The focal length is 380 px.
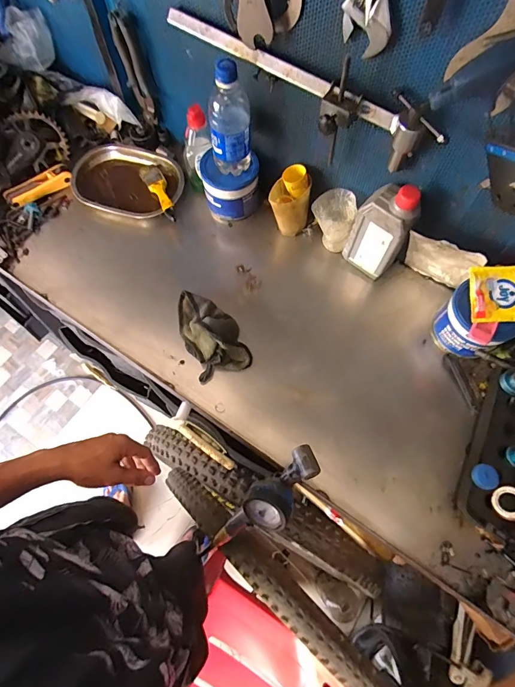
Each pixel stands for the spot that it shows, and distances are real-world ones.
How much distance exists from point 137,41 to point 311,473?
2.379 ft

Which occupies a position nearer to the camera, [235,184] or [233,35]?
[233,35]

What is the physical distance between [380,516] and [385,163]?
0.500 metres

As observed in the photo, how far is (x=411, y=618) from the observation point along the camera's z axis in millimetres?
941

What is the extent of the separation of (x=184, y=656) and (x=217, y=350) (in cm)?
40.4

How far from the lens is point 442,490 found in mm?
531

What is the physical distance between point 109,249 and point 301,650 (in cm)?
91.4

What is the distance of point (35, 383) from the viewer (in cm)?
146.3

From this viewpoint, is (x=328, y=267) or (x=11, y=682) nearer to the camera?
(x=11, y=682)

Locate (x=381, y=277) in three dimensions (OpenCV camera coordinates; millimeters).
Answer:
(225, -119, 684)

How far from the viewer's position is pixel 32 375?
4.818 feet

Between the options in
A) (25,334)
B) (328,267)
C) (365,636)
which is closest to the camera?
(328,267)

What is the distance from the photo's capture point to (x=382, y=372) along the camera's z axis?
0.617 m

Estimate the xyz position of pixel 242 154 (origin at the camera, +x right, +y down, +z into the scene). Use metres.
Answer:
(-0.024, -0.306, 0.610)

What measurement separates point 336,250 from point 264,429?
0.349m

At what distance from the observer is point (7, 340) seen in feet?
4.987

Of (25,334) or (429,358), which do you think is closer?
(429,358)

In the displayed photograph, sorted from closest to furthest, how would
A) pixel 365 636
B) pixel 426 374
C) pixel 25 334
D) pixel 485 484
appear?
pixel 485 484, pixel 426 374, pixel 365 636, pixel 25 334

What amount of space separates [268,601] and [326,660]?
0.125m

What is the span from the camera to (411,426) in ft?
1.892

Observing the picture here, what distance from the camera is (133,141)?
785mm

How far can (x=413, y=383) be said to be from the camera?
0.604 m

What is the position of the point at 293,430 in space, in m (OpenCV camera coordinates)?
(0.056, 0.134, 0.578)
